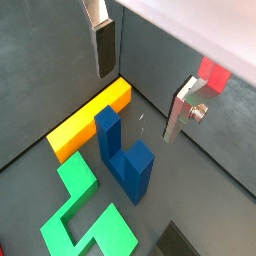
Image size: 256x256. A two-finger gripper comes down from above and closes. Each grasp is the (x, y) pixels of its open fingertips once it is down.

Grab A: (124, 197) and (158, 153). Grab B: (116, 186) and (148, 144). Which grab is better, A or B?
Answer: B

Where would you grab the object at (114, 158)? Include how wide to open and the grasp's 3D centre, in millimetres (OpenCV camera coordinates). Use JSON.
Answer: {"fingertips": [[116, 185], [147, 144]], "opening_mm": 73, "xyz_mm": [13, 40, 242]}

